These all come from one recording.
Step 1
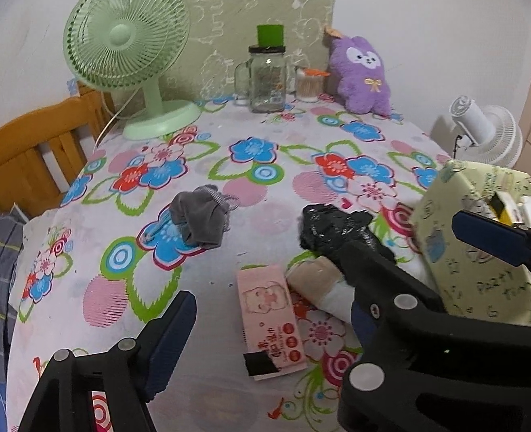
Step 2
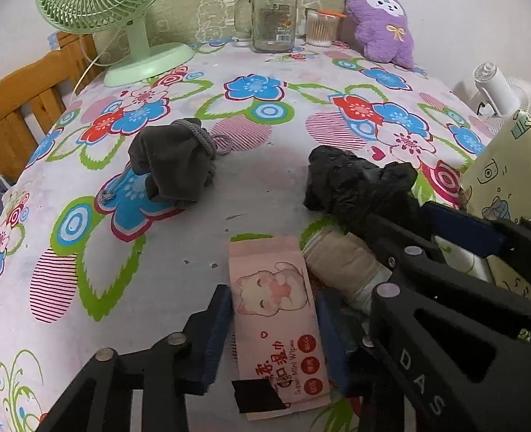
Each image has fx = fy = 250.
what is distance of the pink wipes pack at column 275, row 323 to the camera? 4.2 inches.
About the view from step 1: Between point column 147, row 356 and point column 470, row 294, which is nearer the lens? Point column 147, row 356.
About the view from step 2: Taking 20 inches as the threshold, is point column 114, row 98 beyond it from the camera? No.
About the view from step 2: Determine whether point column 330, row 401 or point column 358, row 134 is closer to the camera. Point column 330, row 401.
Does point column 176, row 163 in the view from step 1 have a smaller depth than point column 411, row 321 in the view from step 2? No.
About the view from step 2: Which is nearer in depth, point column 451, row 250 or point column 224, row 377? Point column 224, row 377.
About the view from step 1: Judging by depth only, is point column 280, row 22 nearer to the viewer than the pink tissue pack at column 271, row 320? No.
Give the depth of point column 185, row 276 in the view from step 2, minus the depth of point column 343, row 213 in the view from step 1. -3.6 inches.
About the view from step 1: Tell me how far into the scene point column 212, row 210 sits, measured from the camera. 9.1 inches.
